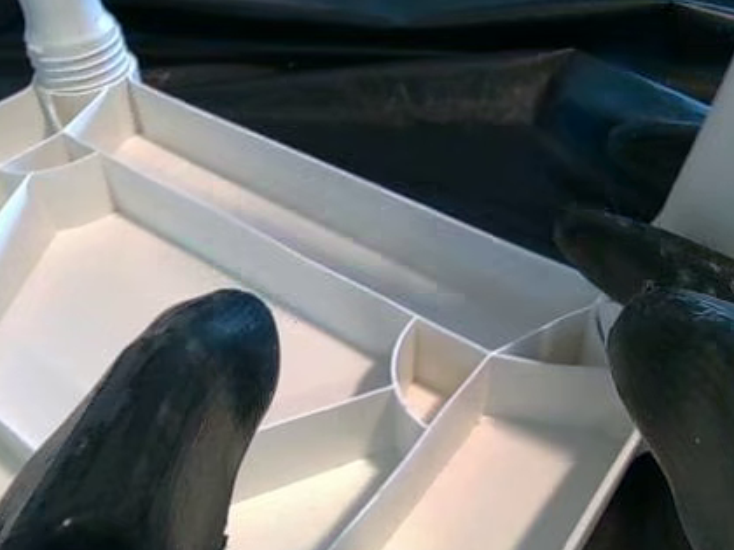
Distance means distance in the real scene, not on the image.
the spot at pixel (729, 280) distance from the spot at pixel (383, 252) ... 13.8 centimeters.
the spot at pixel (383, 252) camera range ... 28.4 centimeters.
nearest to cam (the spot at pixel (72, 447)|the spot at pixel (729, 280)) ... The spot at pixel (72, 447).
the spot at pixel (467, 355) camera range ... 22.1 centimeters.
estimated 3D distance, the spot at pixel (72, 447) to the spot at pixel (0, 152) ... 31.8 centimeters.
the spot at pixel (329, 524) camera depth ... 20.1 centimeters.
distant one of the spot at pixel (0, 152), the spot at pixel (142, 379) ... The spot at pixel (0, 152).
